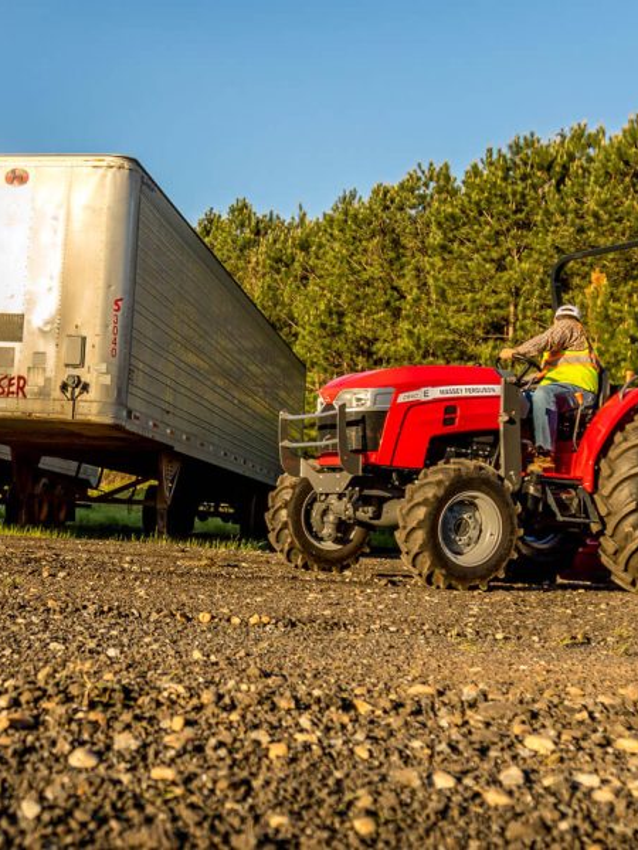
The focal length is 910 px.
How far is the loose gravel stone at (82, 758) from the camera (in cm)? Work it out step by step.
Edge pixels: (67, 758), (98, 758)
Physical span ≈ 8.0 cm
Span in pixels = 98 - 67 = 31 px
Distance = focal length · physical span / span in pixels = 910 · 8.0 / 31 = 234.8 cm
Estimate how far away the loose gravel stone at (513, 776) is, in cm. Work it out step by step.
Edge pixels: (498, 777), (524, 777)
Physical span ≈ 6.9 cm
Span in pixels = 524 - 498 = 26 px
Distance = focal length · physical span / span in pixels = 910 · 6.9 / 26 = 241.5 cm
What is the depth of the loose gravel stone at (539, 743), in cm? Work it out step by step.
Edge pixels: (523, 739), (555, 750)
Physical span ≈ 9.8 cm
Span in pixels = √((555 - 523)² + (750 - 739)²) = 34 px
Distance = focal length · physical span / span in pixels = 910 · 9.8 / 34 = 262.3 cm
